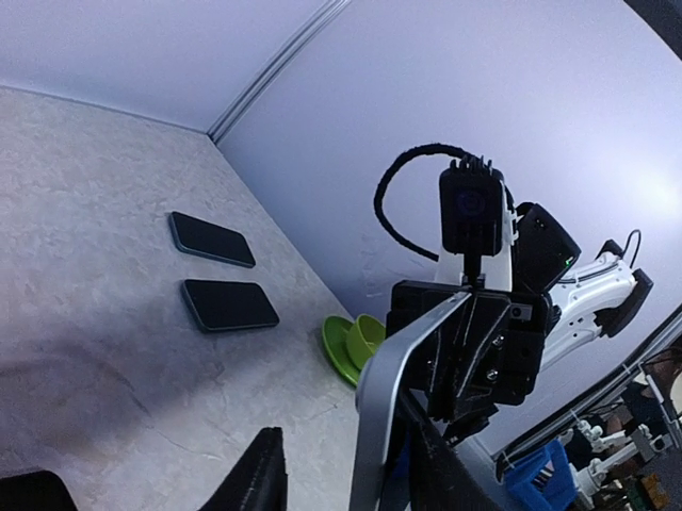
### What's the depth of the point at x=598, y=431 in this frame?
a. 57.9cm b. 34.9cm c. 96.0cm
c

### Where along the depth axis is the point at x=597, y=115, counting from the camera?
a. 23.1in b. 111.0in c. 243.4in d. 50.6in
a

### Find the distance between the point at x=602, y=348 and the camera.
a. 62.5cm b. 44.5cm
a

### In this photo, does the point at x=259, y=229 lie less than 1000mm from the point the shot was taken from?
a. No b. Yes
b

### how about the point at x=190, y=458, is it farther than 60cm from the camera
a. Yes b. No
b

